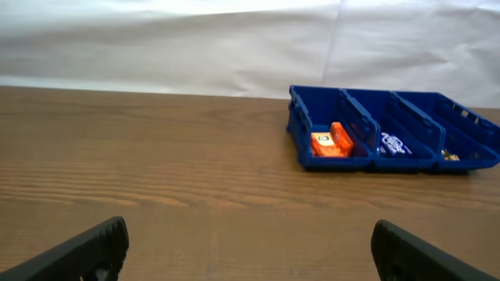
> The tray at (x=406, y=105), left or right of the fingertips, and how much, in inches?
9.9 inches to the right.
